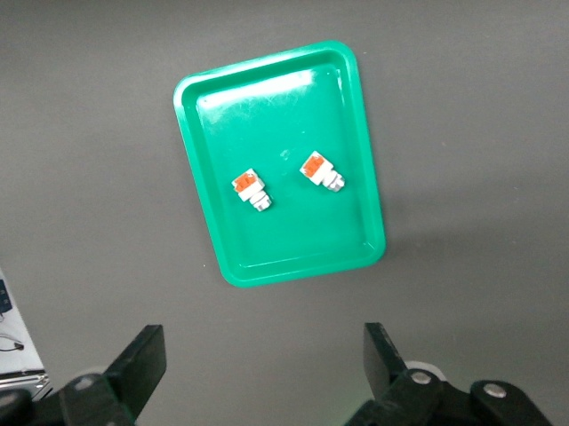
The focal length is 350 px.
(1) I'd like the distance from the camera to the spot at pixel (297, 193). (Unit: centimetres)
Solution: 54.2 cm.
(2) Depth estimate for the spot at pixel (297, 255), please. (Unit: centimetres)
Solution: 56.7 cm.
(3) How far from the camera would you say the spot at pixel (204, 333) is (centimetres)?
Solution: 61.7 cm.
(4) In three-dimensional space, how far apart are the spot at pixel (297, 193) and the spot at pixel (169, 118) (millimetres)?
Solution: 228 mm.
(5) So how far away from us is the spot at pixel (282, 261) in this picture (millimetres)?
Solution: 570 mm.
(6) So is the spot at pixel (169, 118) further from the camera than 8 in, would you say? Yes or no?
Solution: Yes.
